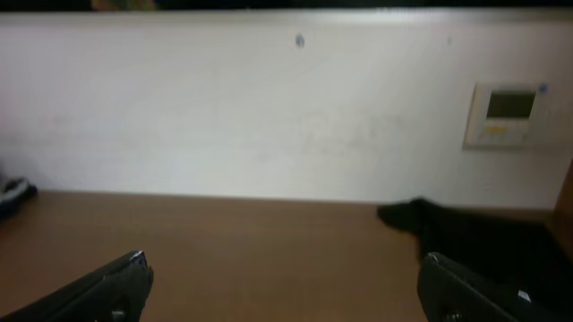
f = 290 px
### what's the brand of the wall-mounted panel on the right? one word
Unknown

### Work out how far the spot at pixel 155,92 is from the camera's viewpoint. I need it in inches.
23.6

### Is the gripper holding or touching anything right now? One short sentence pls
The gripper doesn't appear to be holding anything.

### How far is the spot at pixel 373,288 from me, looking through this camera, in inches?
15.5

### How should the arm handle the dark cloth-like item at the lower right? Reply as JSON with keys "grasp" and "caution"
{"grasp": "pinch a loose fold or edge gently and lift slowly", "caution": "it looks soft, so check it isn't snagged or covering something before pulling"}

### Tell me how far into the scene the spot at pixel 68,15 sits, measured from the camera. I need it in inches.
22.5

### Which of these two is further from the camera: the spot at pixel 317,284, the thermostat panel at 505,114?
thermostat panel at 505,114

